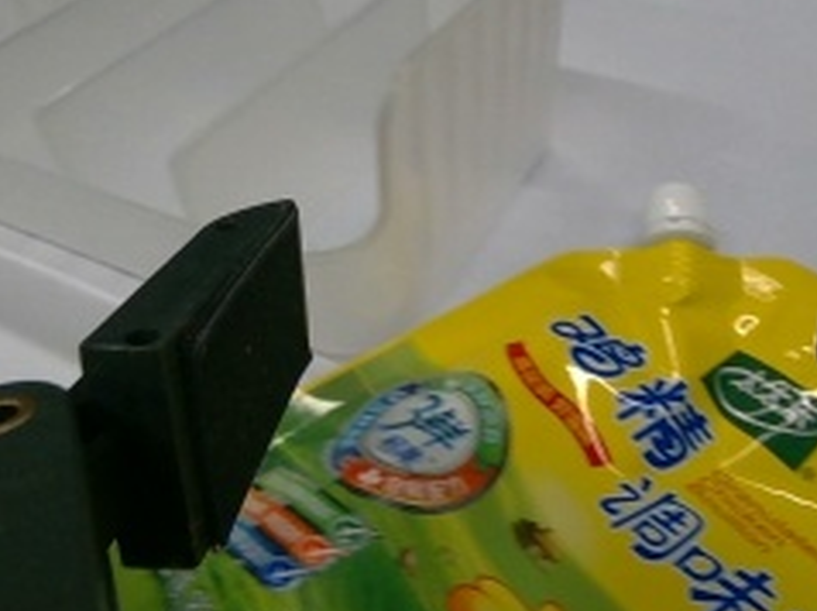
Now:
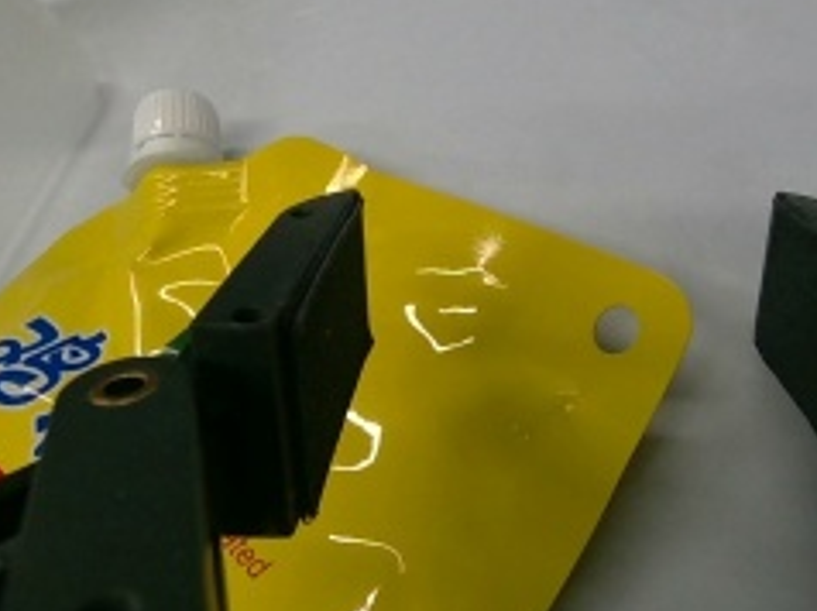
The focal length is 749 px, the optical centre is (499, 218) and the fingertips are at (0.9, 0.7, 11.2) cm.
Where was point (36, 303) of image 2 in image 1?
[576, 301]
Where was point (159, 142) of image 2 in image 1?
[690, 223]
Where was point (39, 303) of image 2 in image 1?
[580, 302]
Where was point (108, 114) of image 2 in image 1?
[545, 167]
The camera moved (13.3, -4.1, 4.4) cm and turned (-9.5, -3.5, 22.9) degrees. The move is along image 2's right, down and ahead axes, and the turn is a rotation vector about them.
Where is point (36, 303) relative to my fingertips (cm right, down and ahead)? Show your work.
Match in image 1: (576, 301)
Lens distortion: small
Corrected for the turn = (576, 301) rotated by (9.5, 3.5, -22.9) degrees = (623, 134)
Shift in x = 623 - 36 = 587 px
Pixels from centre = 623 - 499 = 124 px
Depth = (focal length * move right - pixels from centre * move ahead) / shift = (749 * 13.3 - 124 * 4.4) / 587 = (9961.7 - 545.6) / 587 = 9416.1 / 587 = 16.0 cm
Right of the camera = (x - centre x) * depth / focal length = (36 - 499) * 16.0 / 749 = -9.9 cm
Down from the camera = (y - centre y) * depth / focal length = (303 - 218) * 16.0 / 749 = 1.8 cm
Offset = (right, down, depth) - fingertips = (-9.9, 1.8, 16.0) - (0.9, 0.7, 11.2) = (-10.8, 1.1, 4.8) cm
Is that point where the fingertips would close? no
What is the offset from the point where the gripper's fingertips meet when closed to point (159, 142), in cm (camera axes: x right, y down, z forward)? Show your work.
Match in image 1: (690, 223)
Lens distortion: small
Corrected for the turn = (690, 223) rotated by (9.5, 3.5, -22.9) degrees = (704, 13)
Shift in x = 704 - 159 = 545 px
Pixels from centre = 704 - 499 = 205 px
Depth = (focal length * move right - pixels from centre * move ahead) / shift = (749 * 13.3 - 205 * 4.4) / 545 = (9961.7 - 902) / 545 = 9059.7 / 545 = 16.6 cm
Right of the camera = (x - centre x) * depth / focal length = (159 - 499) * 16.6 / 749 = -7.5 cm
Down from the camera = (y - centre y) * depth / focal length = (142 - 218) * 16.6 / 749 = -1.7 cm
Offset = (right, down, depth) - fingertips = (-7.5, -1.7, 16.6) - (0.9, 0.7, 11.2) = (-8.4, -2.4, 5.4) cm
Is that point where the fingertips would close? no
